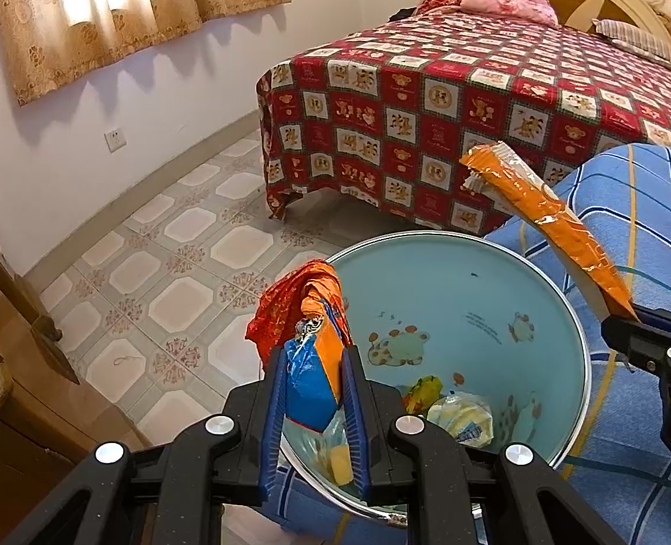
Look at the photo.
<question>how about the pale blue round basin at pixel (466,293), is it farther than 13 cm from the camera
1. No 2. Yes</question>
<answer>2</answer>
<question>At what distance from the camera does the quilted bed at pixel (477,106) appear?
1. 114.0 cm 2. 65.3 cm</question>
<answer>2</answer>
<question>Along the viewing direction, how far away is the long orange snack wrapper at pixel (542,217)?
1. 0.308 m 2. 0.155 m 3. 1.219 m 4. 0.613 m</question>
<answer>2</answer>
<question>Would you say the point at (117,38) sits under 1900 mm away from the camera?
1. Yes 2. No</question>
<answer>1</answer>
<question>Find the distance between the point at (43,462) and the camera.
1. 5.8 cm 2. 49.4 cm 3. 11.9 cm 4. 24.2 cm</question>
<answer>4</answer>
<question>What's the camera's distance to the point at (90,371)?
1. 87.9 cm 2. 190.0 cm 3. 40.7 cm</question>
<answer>1</answer>
